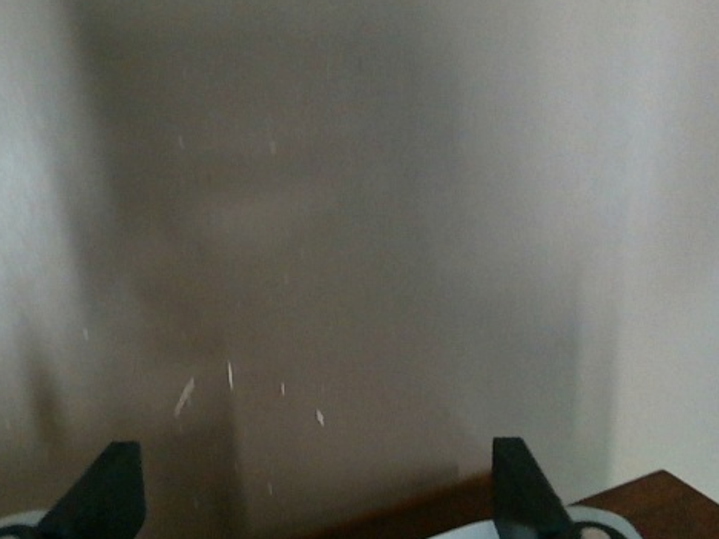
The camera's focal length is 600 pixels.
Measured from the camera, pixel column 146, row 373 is 10 inches away.
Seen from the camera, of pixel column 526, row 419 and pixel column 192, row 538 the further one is pixel column 526, row 419.
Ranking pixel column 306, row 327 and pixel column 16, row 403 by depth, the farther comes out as pixel column 306, row 327.
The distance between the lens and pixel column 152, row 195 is 9 inches.
